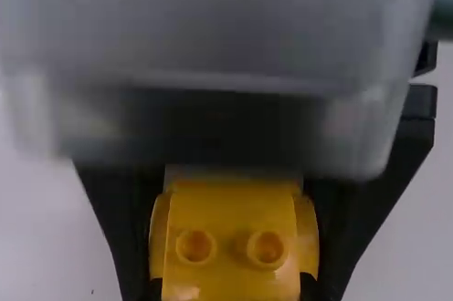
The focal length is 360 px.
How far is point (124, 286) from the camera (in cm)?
11.2
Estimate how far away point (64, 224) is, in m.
0.149
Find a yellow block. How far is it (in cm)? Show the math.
Position in the image: (234, 241)
Opposite edges: (163, 280), (299, 280)
Apparent size = 299 - 163 = 136 px
Real size ≈ 3.2 cm
Distance from the camera = focal length * real size / apparent size = 360 * 3.2 / 136 = 8.5 cm
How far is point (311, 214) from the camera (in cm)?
10.2
